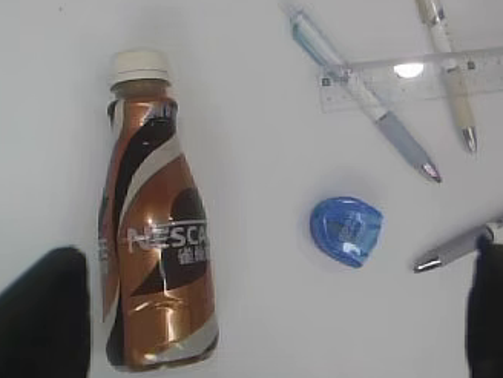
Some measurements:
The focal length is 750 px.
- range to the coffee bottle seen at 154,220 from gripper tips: 26.5 centimetres.
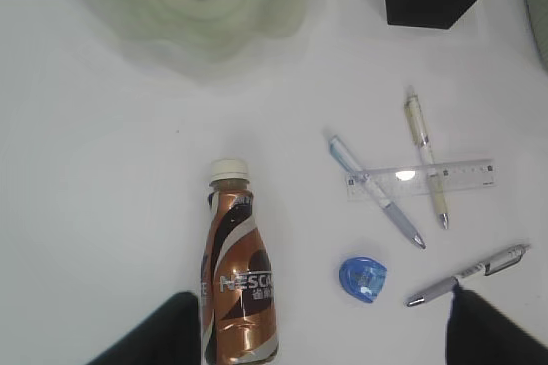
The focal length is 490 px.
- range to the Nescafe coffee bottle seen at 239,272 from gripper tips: 26.4 centimetres.
